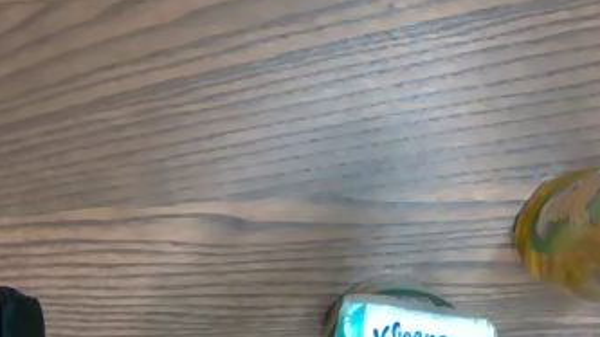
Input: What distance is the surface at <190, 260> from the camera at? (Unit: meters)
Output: 0.310 m.
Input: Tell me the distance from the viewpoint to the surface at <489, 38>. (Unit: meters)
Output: 0.311 m.
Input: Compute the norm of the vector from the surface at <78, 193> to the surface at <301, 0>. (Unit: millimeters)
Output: 159 mm.
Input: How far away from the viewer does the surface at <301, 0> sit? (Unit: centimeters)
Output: 32.0 cm.
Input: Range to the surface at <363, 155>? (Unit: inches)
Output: 12.2 in.
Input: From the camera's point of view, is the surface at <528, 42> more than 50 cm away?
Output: No.
